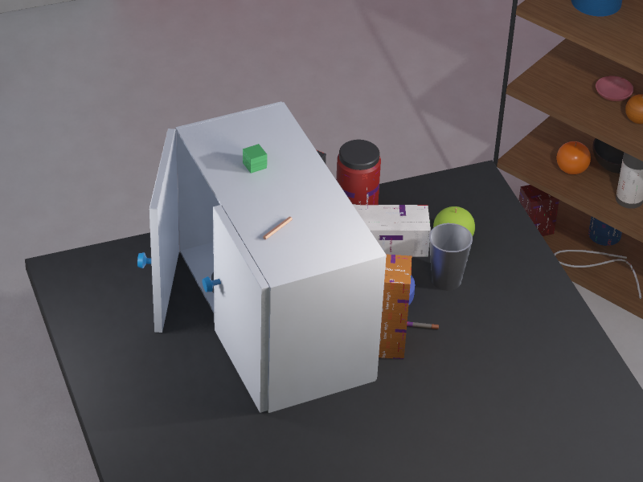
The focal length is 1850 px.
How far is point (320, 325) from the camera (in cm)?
307.9
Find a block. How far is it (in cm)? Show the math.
Location: (255, 158)
Edges: (250, 146), (258, 170)
Apparent span = √((258 − 250)² + (170 − 146)²) = 25 px
Real span ≈ 4.3 cm
Depth = focal length × real span / apparent span = 1850 × 4.3 / 25 = 318.2 cm
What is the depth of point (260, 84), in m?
5.102
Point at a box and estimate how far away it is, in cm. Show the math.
Location: (395, 306)
Edges: (383, 305), (408, 307)
Apparent span = √((408 − 383)² + (307 − 305)²) = 25 px
Real span ≈ 4.3 cm
Depth = focal length × real span / apparent span = 1850 × 4.3 / 25 = 318.2 cm
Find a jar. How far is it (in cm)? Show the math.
Location: (359, 171)
Edges: (337, 171), (379, 173)
Apparent span = √((379 − 337)² + (173 − 171)²) = 42 px
Real span ≈ 8.0 cm
Depth = focal length × real span / apparent span = 1850 × 8.0 / 42 = 352.4 cm
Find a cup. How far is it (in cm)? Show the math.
Location: (448, 255)
Edges: (450, 223), (450, 290)
Apparent span = 290 − 223 = 67 px
Real span ≈ 12.3 cm
Depth = focal length × real span / apparent span = 1850 × 12.3 / 67 = 339.6 cm
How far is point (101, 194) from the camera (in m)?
4.743
